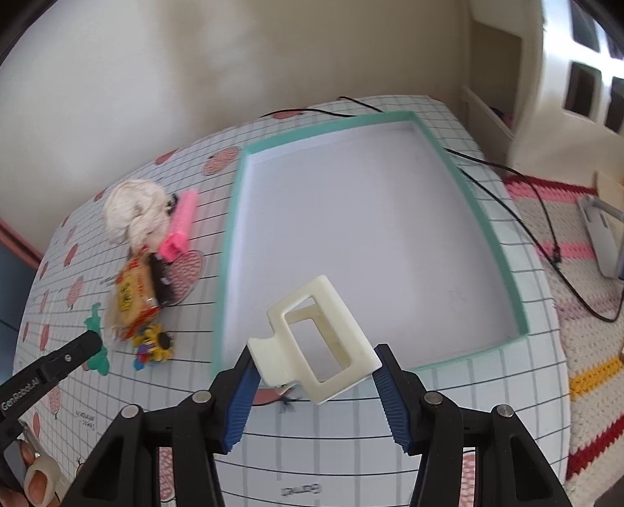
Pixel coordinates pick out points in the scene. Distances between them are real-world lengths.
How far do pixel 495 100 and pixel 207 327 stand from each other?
0.637m

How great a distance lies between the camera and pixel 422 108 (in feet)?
1.123

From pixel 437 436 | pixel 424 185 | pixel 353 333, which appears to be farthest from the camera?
pixel 424 185

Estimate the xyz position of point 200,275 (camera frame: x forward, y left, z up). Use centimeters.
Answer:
(25.5, 12.0, -2.1)

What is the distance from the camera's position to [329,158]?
0.982 feet

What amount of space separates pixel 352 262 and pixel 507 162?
0.232 meters

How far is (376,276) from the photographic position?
202mm

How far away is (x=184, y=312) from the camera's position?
23.4 cm

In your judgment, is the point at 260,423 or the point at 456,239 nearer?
the point at 260,423

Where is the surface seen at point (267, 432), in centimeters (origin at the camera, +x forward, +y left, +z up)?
(15.5, 3.5, -13.3)

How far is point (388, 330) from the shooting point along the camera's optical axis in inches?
6.97

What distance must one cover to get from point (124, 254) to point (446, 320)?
1.428 ft

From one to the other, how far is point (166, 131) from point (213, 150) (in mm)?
237

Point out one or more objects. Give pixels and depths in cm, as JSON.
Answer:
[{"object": "teal tray", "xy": [476, 204], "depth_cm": 18.6}, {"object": "small sunflower toy", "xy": [155, 345], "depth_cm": 18.7}]

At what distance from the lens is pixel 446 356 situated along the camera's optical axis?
155mm

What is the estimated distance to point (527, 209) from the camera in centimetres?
20.7

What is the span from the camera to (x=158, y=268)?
0.241 metres

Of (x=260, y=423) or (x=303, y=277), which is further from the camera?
(x=303, y=277)
